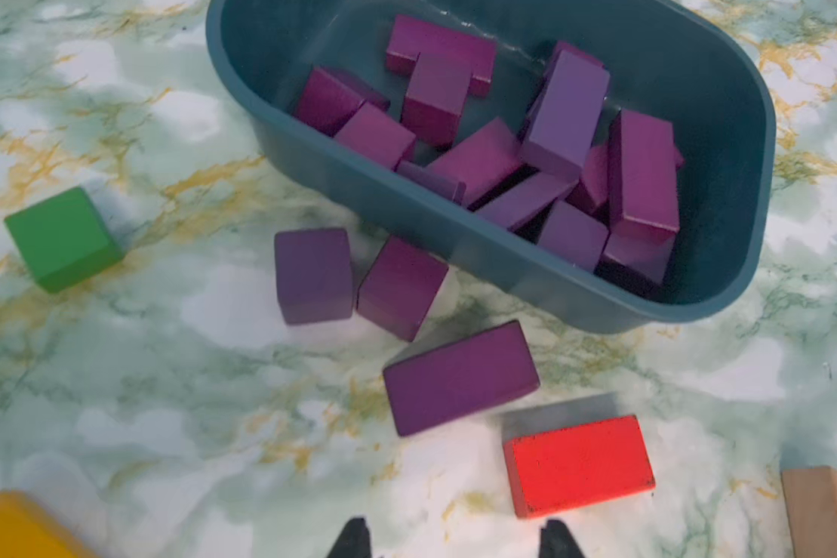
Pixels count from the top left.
Based on the photo, the length of the purple brick at (479, 371) is estimated at 64 mm.
